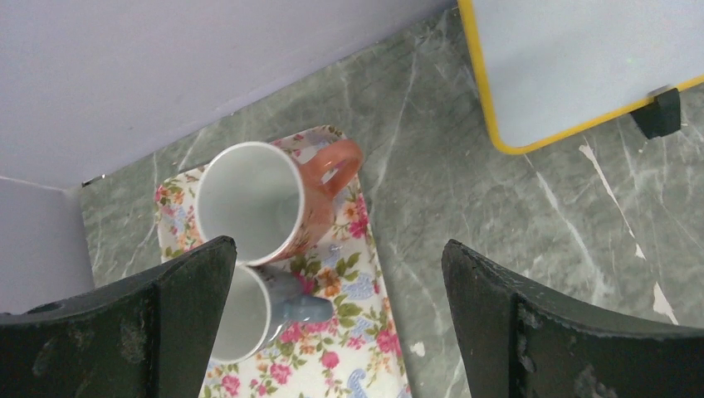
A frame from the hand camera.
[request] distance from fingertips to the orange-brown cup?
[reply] 6.2 inches
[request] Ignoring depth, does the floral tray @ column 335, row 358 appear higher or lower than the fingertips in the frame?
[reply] lower
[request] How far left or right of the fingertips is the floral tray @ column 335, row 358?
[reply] 0.3 inches to the left
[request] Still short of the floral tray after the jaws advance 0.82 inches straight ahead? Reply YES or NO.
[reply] NO
